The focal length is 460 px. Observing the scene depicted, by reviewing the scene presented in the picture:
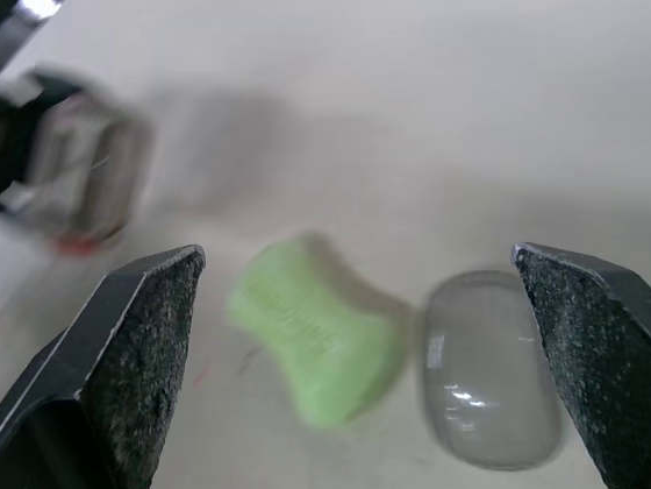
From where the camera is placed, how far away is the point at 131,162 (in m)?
0.21

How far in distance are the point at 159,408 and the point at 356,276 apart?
14.6cm

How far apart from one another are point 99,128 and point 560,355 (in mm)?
194

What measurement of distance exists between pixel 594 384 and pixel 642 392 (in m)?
0.01

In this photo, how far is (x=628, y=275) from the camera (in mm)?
75

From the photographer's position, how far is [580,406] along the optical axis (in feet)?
0.26

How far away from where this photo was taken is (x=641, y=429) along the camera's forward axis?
6.4 cm

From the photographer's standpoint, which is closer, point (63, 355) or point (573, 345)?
point (63, 355)

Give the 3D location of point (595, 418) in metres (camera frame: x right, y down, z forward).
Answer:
(0.044, 0.028, 0.075)

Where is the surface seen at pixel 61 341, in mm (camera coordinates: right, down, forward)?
(-36, 13, 61)

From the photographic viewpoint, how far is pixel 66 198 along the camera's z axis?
200mm

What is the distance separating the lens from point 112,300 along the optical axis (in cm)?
6.7

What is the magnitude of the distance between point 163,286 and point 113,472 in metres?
0.03

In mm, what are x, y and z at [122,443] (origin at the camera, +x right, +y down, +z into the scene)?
(-28, 28, 63)

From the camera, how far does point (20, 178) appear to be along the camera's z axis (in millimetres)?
256

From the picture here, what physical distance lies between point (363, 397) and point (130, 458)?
133mm

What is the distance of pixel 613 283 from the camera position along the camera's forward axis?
0.07m

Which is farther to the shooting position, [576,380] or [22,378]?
[576,380]

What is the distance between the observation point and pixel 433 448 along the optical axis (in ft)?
0.55

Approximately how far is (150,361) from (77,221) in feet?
0.53
